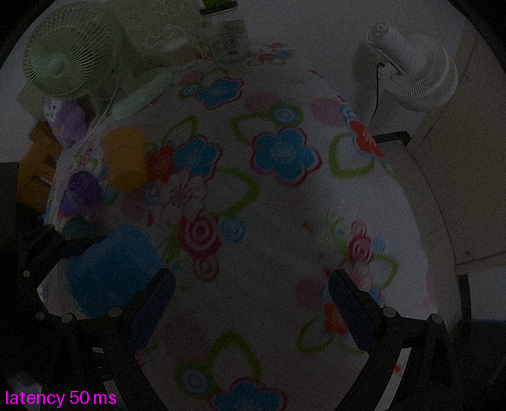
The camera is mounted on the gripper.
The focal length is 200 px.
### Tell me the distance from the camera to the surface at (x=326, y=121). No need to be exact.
223 mm.

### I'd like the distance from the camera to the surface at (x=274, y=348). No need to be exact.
154 mm.

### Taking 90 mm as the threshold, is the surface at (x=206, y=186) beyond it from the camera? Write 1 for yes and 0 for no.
1

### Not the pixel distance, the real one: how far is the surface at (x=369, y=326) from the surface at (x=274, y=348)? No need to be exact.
127 mm.

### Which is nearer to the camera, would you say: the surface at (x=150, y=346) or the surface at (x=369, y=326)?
The surface at (x=369, y=326).

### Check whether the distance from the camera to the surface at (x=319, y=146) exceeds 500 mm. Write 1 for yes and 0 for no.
0

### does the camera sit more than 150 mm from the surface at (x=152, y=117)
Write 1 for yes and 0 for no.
1

